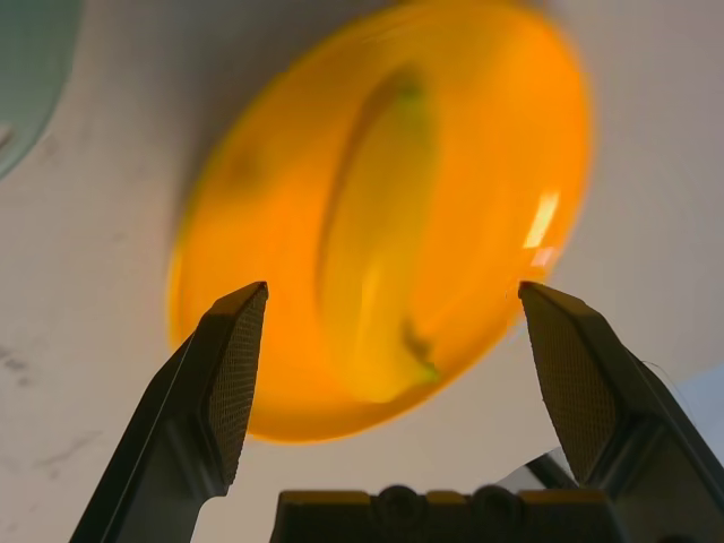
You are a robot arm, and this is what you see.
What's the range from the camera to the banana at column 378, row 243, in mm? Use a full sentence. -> Along the camera's viewing axis, the banana at column 378, row 243 is 185 mm out.
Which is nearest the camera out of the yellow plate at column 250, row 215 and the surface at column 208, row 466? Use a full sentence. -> In this photo, of the yellow plate at column 250, row 215 and the surface at column 208, row 466, the one closer to the camera is the surface at column 208, row 466.
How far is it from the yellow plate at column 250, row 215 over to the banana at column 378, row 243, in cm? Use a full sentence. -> Taking depth into account, the yellow plate at column 250, row 215 and the banana at column 378, row 243 are 5.7 cm apart.
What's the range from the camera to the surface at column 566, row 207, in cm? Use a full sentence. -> In camera coordinates, the surface at column 566, row 207 has a depth of 23.8 cm.
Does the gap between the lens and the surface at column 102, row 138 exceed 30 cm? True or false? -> false
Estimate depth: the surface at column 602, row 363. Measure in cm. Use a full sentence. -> The distance from the camera to the surface at column 602, row 363 is 8.7 cm.
